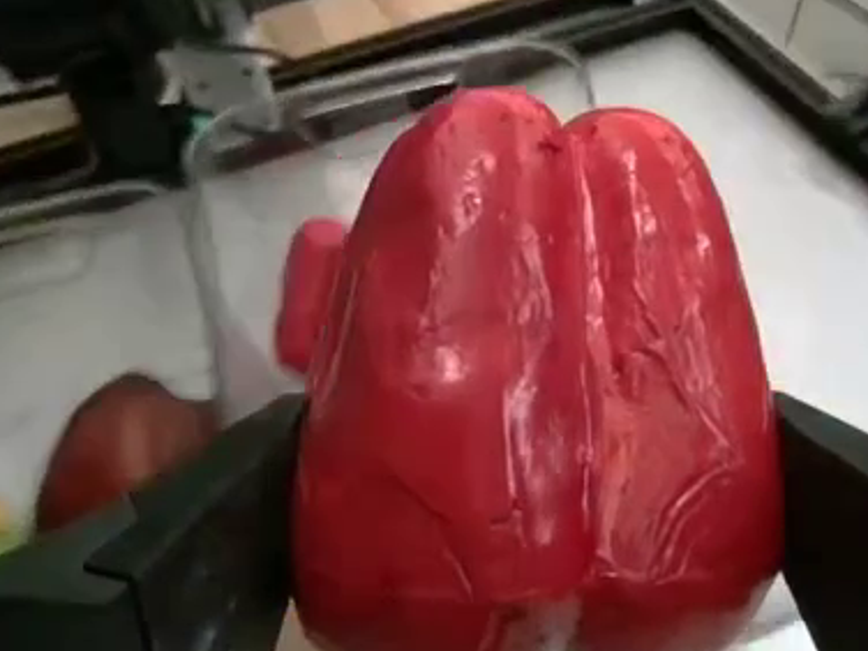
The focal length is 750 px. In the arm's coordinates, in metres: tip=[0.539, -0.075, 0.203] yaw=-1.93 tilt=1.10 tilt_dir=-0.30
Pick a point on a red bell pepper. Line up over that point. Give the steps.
Red bell pepper: at (534, 379)
Where the gripper would land: (533, 425)
Error right in the image ≈ 0.001 m
Error up in the image ≈ -0.010 m (measured in the arm's xy plane; from this camera angle, the point appears above the landing spot)
Image right, in the arm's axes = (cos(yaw), sin(yaw)) = (cos(-1.93), sin(-1.93)) = (-0.352, -0.936)
Image up, in the arm's axes = (-sin(yaw), cos(yaw)) = (0.936, -0.352)
Move = error right × image right + error up × image up = 0.001 × (-0.352, -0.936) + (-0.010) × (0.936, -0.352) = (-0.010, 0.003) m
New position = tip + move = (0.539, -0.075) + (-0.010, 0.003) = (0.529, -0.072) m
Length of the move = √((-0.010)² + 0.003²) = 0.010 m
Lined up before moving (within 0.02 m)? 0.010 < 0.02, so yes
